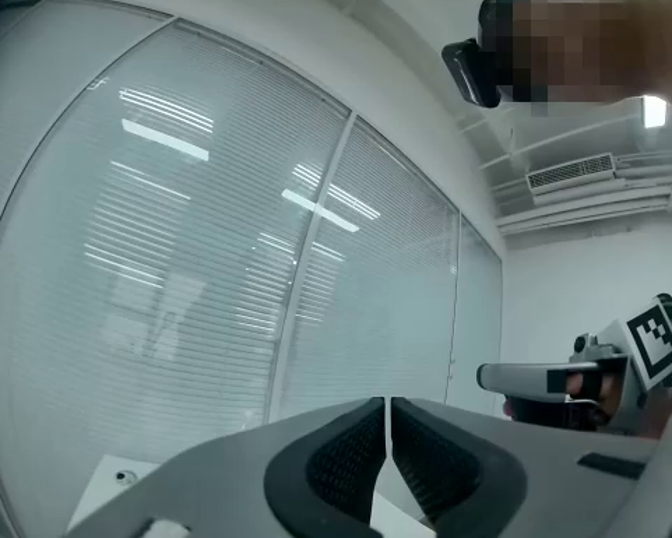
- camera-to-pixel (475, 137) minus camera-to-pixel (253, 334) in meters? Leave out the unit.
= 1.22
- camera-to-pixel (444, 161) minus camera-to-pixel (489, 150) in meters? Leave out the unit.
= -0.40
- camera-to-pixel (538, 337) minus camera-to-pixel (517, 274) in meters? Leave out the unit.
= -0.43
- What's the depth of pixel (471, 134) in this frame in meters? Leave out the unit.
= 1.89
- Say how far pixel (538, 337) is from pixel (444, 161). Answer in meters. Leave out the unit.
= 1.96
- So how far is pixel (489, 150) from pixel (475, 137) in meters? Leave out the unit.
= 0.24
